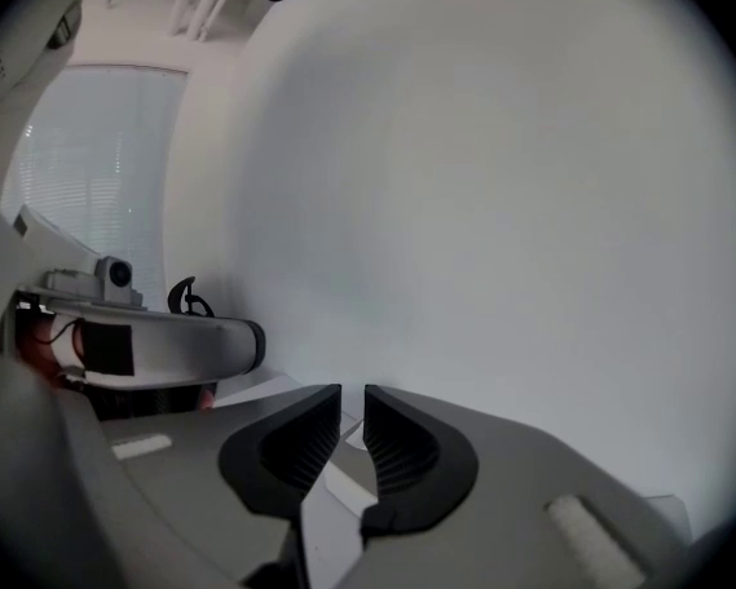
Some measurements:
Measured in 3D, the distance from the surface at (x=358, y=308) to the surface at (x=463, y=125) is 262 mm.
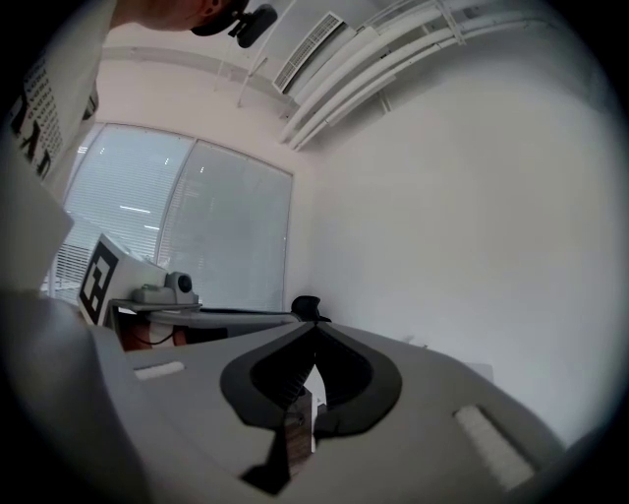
Measured in 3D, the distance from the surface at (x=284, y=192) to the surface at (x=262, y=257) is 712 mm.
